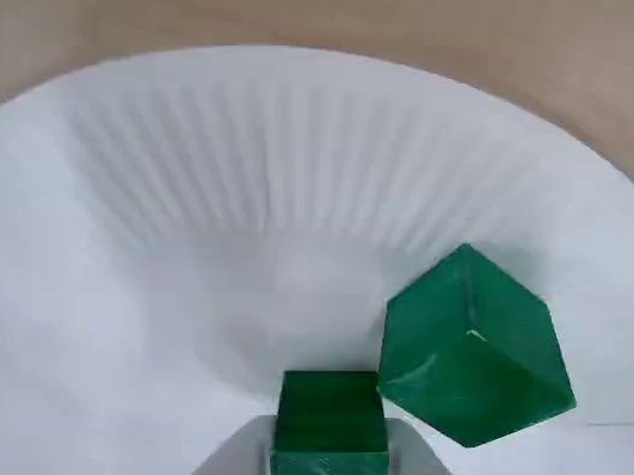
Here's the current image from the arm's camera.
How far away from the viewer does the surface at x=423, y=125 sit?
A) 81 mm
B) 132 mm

A) 81 mm

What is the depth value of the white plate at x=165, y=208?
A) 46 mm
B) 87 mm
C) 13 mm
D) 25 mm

B) 87 mm

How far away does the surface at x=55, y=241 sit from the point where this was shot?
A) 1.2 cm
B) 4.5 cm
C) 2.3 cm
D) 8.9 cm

D) 8.9 cm

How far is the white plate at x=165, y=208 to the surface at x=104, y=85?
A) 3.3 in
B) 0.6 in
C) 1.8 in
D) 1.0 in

D) 1.0 in

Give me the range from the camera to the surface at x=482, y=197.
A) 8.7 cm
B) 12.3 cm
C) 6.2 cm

A) 8.7 cm

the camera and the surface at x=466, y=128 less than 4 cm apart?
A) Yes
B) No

B) No

